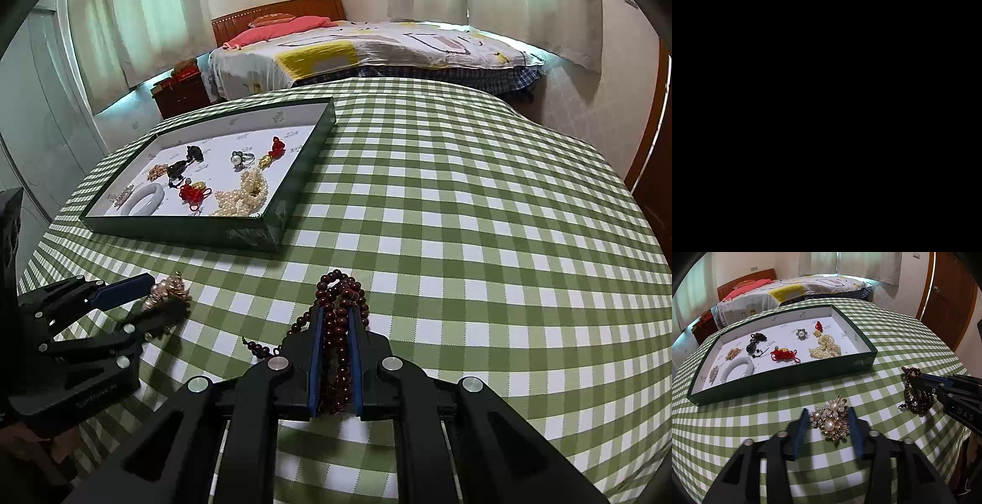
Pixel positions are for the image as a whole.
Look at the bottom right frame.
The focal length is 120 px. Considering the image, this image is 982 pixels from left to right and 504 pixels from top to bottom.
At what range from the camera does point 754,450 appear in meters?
0.060

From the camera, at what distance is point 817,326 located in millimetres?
235

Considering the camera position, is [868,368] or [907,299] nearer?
[868,368]

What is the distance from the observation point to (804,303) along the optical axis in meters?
0.423

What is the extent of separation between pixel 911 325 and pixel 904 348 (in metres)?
0.227

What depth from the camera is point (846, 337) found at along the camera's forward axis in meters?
0.220

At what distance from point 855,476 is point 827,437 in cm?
5.2

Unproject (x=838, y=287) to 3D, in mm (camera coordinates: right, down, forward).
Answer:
(85, -791, 757)

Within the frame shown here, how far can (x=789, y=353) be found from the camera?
0.175 m

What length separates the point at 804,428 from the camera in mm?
97

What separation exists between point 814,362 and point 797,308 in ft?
0.693

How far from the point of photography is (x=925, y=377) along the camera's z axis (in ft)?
0.392

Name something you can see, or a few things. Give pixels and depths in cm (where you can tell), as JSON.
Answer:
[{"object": "pearl strand", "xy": [827, 349]}, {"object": "green checked tablecloth", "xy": [729, 426]}, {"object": "pale bangle", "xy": [737, 368]}, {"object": "bracelet", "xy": [918, 405]}, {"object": "dark green tray", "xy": [788, 378], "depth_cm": 13.6}]

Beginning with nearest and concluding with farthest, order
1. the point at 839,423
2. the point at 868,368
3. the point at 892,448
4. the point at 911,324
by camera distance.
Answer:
the point at 892,448 → the point at 839,423 → the point at 868,368 → the point at 911,324

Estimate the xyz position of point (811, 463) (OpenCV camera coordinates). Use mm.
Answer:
(-17, 80, 96)

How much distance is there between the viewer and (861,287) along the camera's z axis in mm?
1012

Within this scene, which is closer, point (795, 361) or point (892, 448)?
point (892, 448)

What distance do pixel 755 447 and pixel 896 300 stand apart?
6.023ft
